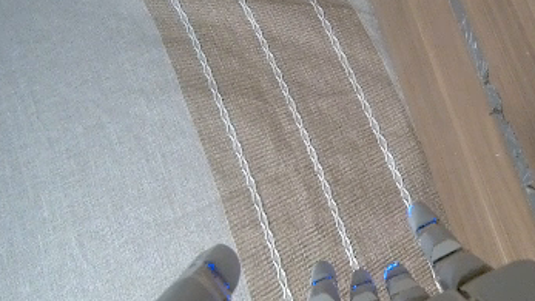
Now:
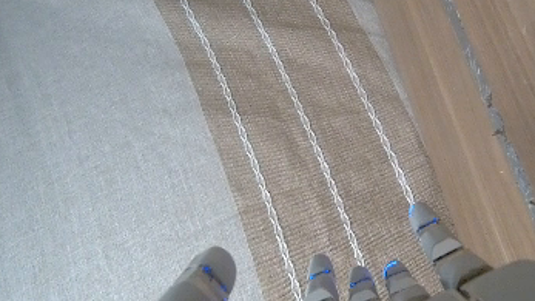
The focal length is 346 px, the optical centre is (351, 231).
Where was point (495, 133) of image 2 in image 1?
[492, 112]
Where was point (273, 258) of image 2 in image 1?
[258, 246]
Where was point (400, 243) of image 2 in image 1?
[389, 230]
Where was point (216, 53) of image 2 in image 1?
[196, 29]
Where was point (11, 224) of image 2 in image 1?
out of view
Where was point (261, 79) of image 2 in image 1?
[243, 57]
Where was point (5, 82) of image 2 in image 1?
out of view
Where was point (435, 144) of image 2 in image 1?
[426, 127]
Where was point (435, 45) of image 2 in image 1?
[428, 19]
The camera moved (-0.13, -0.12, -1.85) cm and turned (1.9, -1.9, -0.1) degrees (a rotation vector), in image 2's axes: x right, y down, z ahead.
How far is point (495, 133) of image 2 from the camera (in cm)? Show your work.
In image 1: (492, 112)
Lens distortion: small, but non-square pixels can throw off triangulation
Estimated depth ~ 27.9 cm
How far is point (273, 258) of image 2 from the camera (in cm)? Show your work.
In image 1: (258, 246)
Lens distortion: small
With the camera's turn undone = (258, 246) rotated by (-1.9, 1.9, 0.1) degrees = (270, 257)
Shift in x = 270 - 273 = -3 px, too small to triangulate
Estimated depth ~ 52.6 cm
